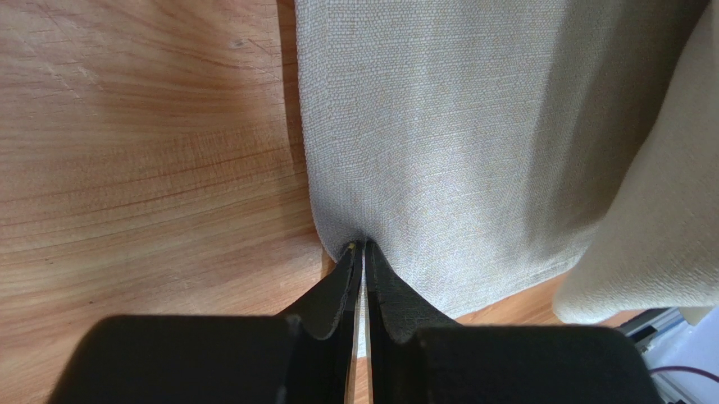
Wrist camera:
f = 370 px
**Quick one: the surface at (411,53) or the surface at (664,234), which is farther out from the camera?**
The surface at (664,234) is deeper.

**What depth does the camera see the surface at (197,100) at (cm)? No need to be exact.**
It's roughly 10 centimeters from the lens.

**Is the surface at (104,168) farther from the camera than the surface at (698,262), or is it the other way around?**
I'd go with the surface at (698,262).

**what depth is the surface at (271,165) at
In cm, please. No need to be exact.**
Approximately 12 centimeters.

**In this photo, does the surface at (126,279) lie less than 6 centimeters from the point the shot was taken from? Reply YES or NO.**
NO.

